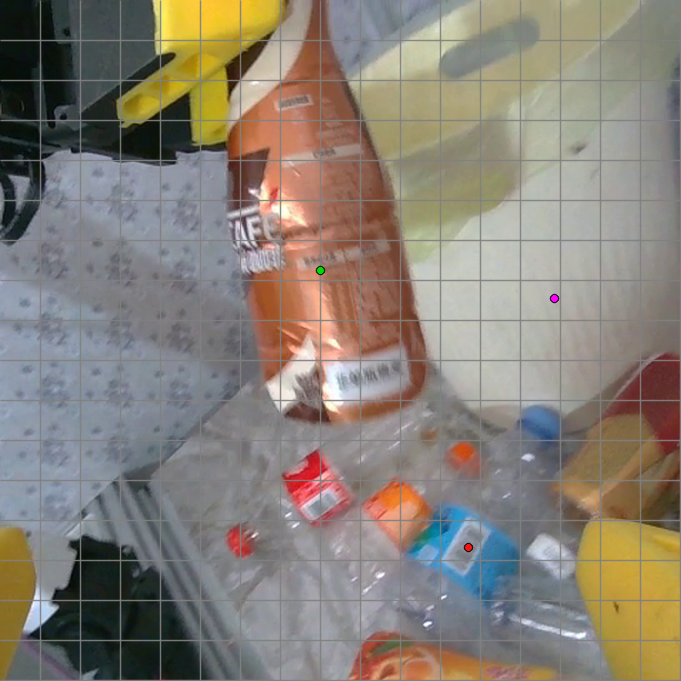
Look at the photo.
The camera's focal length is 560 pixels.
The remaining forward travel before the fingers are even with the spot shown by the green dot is 0.09 m.
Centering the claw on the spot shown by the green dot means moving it 0.01 m right and 0.02 m up.
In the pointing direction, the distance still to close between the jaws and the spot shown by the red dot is 0.21 m.
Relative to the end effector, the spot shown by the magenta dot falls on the right.
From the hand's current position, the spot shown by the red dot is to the right.
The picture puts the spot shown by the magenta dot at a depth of 0.37 m.
